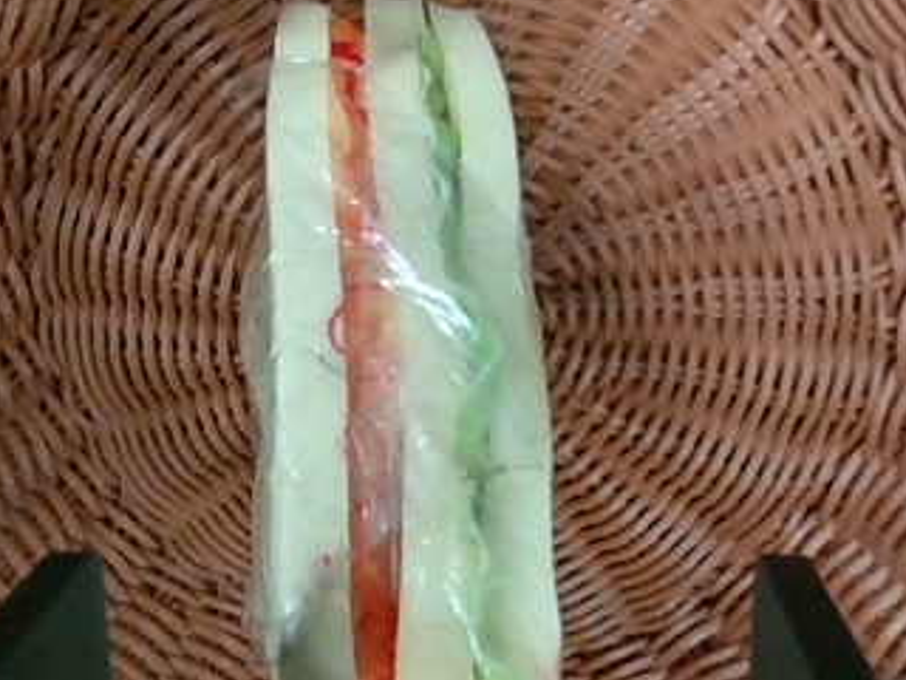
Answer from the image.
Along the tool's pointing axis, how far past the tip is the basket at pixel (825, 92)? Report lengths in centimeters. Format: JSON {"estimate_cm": 10.9}
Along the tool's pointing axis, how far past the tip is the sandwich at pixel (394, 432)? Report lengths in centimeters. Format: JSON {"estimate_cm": 2.4}
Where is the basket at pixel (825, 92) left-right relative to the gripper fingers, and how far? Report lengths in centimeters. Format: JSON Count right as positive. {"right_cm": 8.5}
